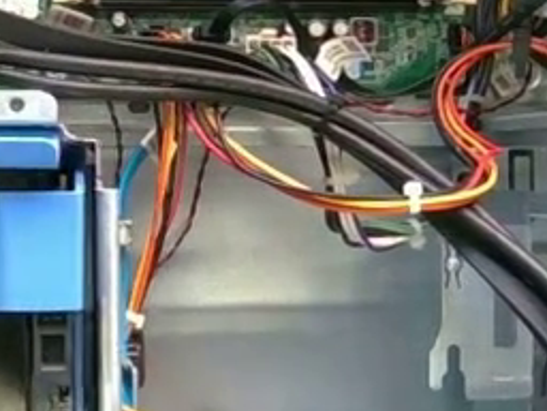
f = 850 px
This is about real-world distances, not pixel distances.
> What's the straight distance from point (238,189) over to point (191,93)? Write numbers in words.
nine centimetres
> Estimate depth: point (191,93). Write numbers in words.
twenty-six centimetres
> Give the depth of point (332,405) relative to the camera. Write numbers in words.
thirty-six centimetres
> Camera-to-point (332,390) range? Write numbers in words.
thirty-six centimetres
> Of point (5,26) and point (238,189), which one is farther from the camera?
point (238,189)
